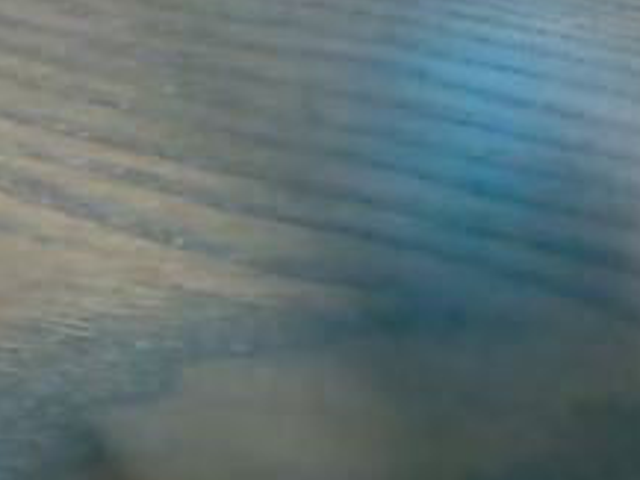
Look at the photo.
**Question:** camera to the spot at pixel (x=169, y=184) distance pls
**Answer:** It's roughly 0.176 metres from the lens.

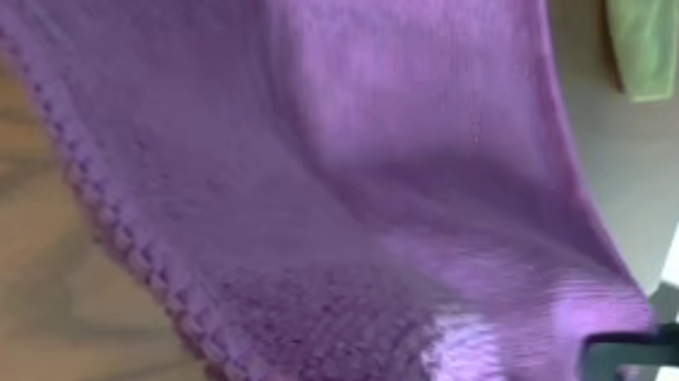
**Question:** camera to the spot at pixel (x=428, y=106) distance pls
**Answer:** It's roughly 0.282 metres from the lens.

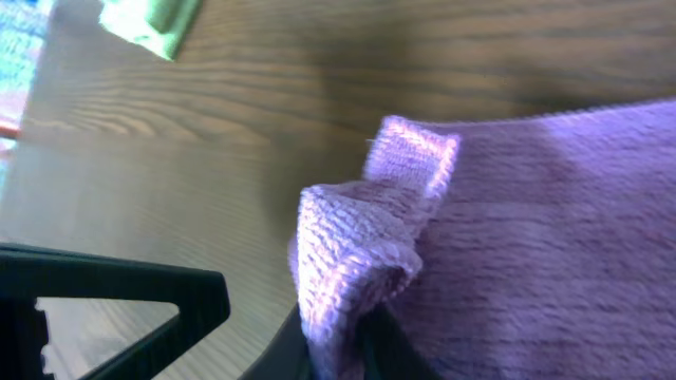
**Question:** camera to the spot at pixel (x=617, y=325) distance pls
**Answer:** It's roughly 0.108 metres from the lens.

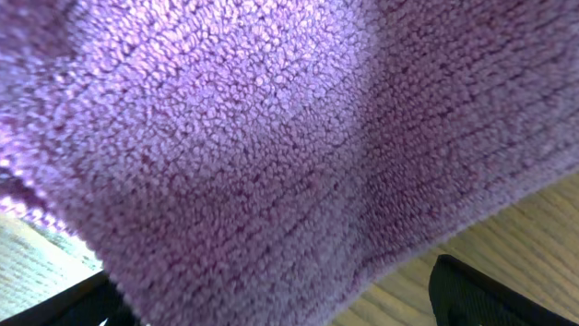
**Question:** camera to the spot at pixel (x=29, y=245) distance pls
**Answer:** It's roughly 0.132 metres from the lens.

